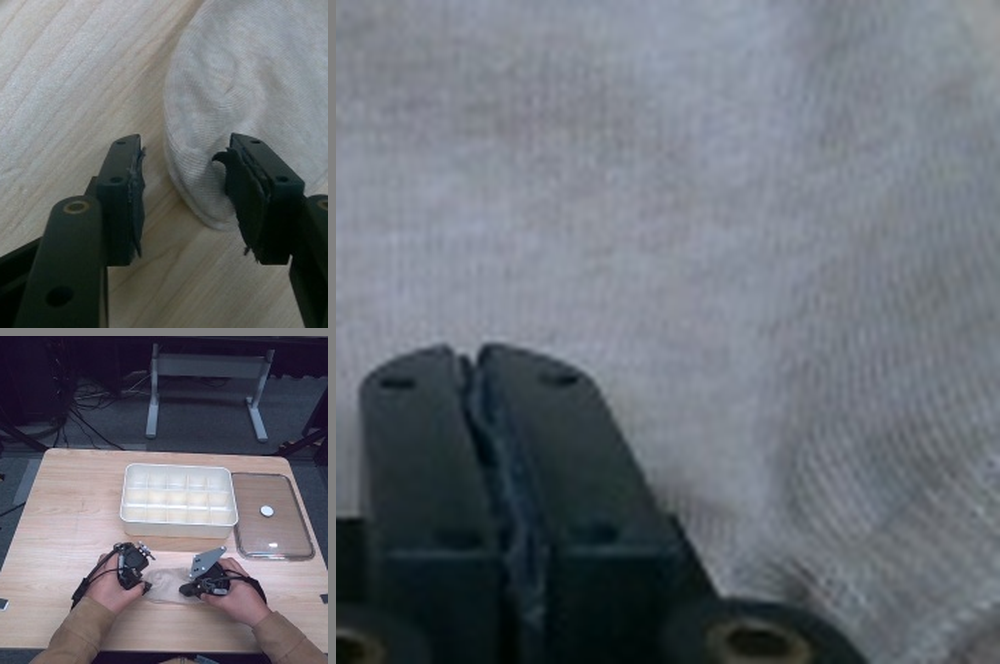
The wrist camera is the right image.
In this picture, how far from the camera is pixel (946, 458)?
10.5 cm
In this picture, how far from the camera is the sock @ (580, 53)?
13.1 cm
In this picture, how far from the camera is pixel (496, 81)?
12.8 cm
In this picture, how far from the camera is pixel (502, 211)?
11.3 cm
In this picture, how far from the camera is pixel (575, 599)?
6.9 cm
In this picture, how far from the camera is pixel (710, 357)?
10.8 cm
